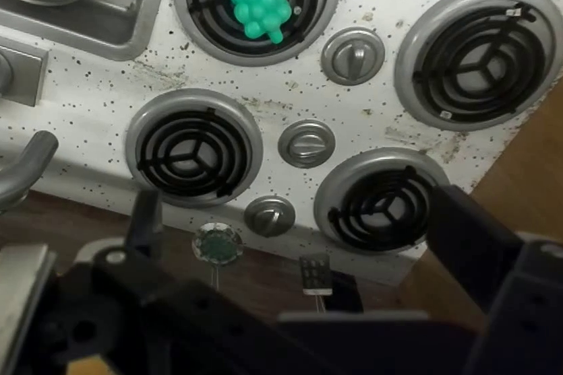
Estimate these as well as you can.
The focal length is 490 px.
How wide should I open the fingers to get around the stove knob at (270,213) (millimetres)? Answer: 54
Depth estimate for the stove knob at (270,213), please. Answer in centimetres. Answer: 52.1
